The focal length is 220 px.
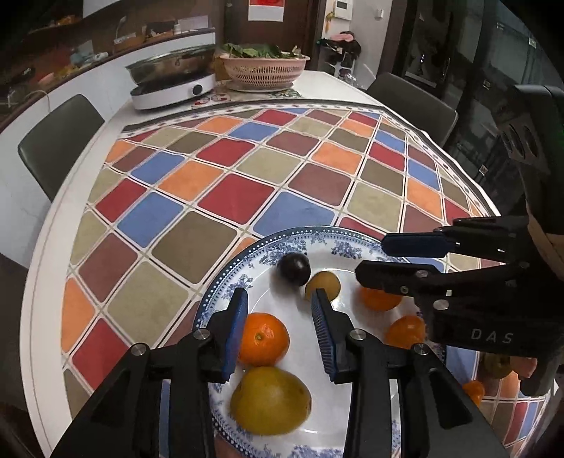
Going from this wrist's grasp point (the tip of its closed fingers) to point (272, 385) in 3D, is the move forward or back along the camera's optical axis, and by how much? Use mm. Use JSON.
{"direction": "back", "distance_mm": 30}

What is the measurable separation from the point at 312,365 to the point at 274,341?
0.04m

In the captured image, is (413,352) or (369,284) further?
(369,284)

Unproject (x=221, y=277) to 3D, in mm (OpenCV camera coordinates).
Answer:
(-47, 31, 171)

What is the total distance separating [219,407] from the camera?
0.11 meters

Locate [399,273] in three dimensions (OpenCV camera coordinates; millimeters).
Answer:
(69, 20, 110)

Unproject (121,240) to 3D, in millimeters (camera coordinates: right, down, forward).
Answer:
(-179, 1, 198)

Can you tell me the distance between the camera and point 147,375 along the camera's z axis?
52mm

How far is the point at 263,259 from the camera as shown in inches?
7.33

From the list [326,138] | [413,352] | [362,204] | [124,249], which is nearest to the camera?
[413,352]

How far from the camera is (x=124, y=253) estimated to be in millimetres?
190

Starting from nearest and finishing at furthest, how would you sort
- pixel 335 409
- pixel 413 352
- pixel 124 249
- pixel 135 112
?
pixel 413 352, pixel 335 409, pixel 124 249, pixel 135 112

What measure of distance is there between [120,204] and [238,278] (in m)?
0.20

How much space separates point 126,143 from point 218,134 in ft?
0.67

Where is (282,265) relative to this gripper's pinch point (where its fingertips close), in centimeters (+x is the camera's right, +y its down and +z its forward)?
(0.2, -1.5, 4.0)

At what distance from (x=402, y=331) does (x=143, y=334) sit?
21.3 cm

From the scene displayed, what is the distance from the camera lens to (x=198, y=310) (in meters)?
0.15

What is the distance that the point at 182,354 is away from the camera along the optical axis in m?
0.06

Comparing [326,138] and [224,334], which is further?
[326,138]

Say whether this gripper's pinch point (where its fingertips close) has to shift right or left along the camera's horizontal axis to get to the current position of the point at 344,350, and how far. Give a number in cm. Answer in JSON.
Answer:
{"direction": "right", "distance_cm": 2.4}

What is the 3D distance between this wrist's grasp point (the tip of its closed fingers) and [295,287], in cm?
5.2

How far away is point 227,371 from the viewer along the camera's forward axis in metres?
0.07

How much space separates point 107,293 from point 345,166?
0.34 metres

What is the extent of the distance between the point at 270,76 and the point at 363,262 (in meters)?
0.51

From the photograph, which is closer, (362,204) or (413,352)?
(413,352)

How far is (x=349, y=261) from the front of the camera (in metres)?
0.20

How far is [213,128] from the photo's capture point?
13.64 inches
